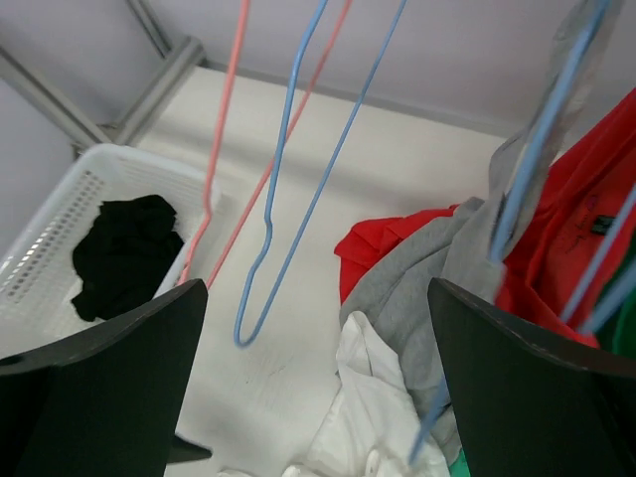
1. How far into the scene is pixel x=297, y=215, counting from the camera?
62.7 cm
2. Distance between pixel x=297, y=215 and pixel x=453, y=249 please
30.3 cm
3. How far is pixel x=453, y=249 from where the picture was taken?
37.9 cm
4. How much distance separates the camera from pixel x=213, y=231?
63.6 cm
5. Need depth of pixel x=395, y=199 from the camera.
61.2 cm
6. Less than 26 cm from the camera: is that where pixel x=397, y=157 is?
No
